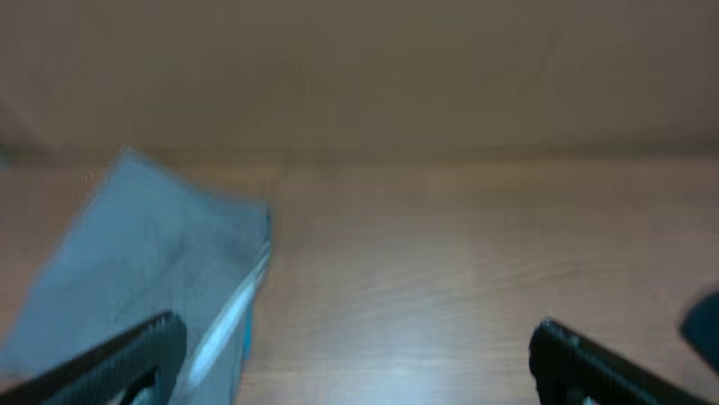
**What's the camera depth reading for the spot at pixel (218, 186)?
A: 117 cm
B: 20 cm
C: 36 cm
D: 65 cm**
D: 65 cm

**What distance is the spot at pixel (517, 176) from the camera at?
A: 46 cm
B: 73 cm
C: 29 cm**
B: 73 cm

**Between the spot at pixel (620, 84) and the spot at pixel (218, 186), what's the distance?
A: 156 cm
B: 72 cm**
B: 72 cm

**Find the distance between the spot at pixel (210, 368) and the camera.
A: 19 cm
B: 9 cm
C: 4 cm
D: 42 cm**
D: 42 cm

